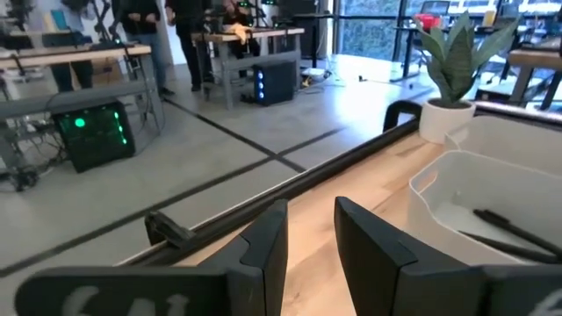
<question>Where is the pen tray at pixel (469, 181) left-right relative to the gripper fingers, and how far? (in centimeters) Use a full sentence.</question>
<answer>Lining my fingers up with the pen tray at pixel (469, 181) takes a sideways move of 22.6 centimeters to the right.</answer>
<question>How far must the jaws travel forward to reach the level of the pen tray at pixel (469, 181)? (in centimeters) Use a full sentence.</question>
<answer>The gripper's remaining advance to be level with the pen tray at pixel (469, 181) is 23.5 centimeters.</answer>
